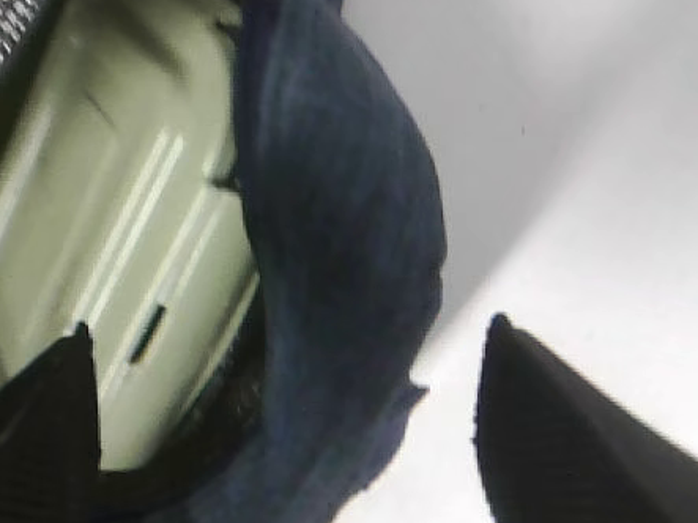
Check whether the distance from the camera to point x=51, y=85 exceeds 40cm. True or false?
False

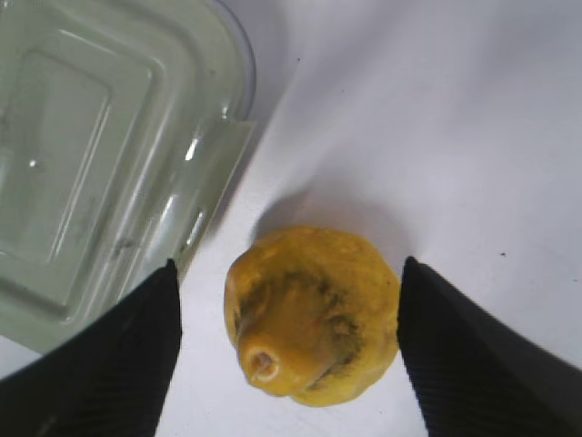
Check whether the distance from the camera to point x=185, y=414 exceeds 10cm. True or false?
True

